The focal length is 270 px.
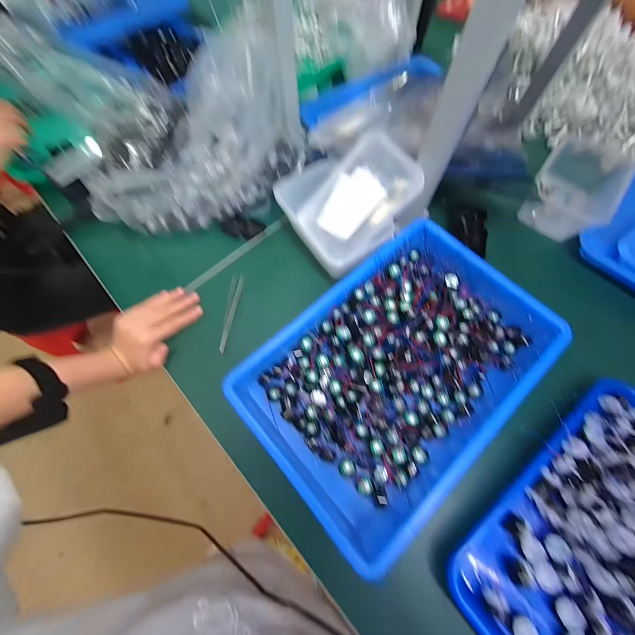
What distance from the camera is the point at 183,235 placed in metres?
0.471

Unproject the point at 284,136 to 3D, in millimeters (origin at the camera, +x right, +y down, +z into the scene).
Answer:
(-59, -321, 478)

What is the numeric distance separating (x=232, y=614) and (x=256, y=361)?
8.83 inches

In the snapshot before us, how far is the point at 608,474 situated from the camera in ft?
0.989

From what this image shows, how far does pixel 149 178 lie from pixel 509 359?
62.3 centimetres

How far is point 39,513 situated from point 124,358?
1.011 metres

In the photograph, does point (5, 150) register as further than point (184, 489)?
No

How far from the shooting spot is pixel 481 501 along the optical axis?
311mm

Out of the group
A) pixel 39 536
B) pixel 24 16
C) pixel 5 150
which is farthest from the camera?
pixel 39 536

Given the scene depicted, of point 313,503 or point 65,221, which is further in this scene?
point 65,221

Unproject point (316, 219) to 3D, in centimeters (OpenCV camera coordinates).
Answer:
(-0.1, -15.3, 41.9)

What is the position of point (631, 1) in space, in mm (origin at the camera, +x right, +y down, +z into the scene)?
(784, -790, 672)

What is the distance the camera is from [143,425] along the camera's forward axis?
105.5 cm

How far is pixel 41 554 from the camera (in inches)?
33.85

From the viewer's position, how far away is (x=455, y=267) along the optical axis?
15.20 inches

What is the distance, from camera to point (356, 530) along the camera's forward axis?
0.308 meters

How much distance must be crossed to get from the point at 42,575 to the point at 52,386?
1.033 meters

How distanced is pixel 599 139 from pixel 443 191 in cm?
31.8

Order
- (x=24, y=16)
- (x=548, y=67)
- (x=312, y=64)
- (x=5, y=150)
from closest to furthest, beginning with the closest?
1. (x=548, y=67)
2. (x=5, y=150)
3. (x=312, y=64)
4. (x=24, y=16)

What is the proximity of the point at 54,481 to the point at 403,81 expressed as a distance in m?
1.553

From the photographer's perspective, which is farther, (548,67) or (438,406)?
(548,67)

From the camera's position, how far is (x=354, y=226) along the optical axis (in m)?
0.396

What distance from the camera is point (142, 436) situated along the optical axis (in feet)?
3.445
